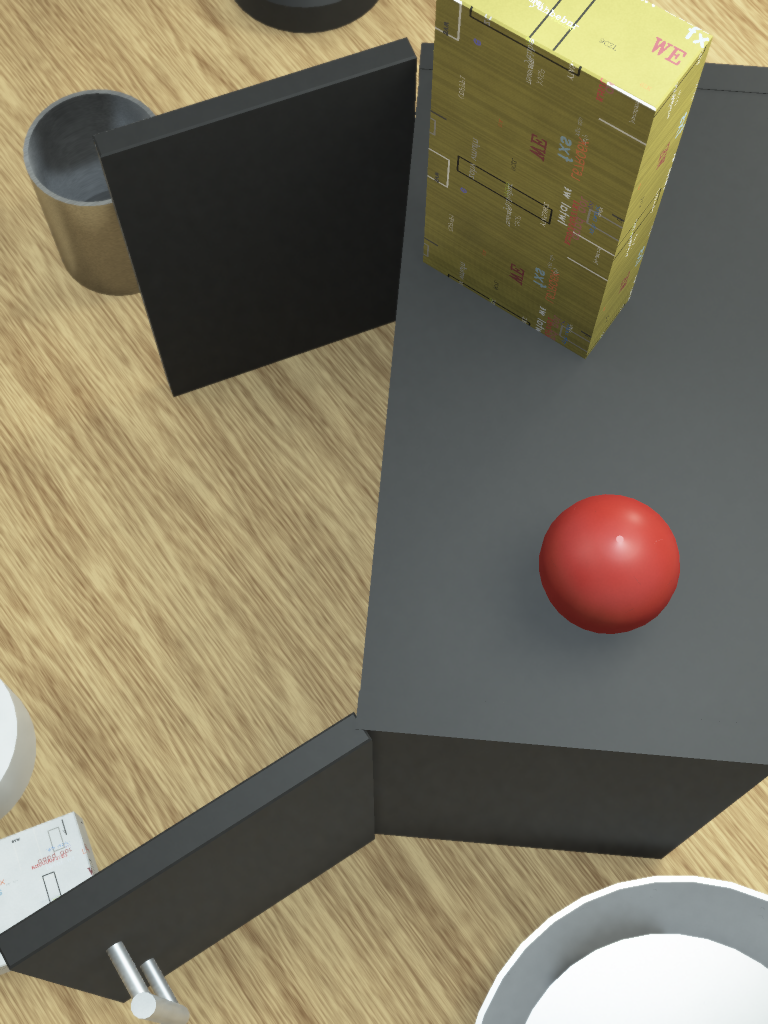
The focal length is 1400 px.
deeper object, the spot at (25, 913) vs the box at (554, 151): the spot at (25, 913)
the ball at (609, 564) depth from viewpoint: 54.3 cm
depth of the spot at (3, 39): 103.2 cm
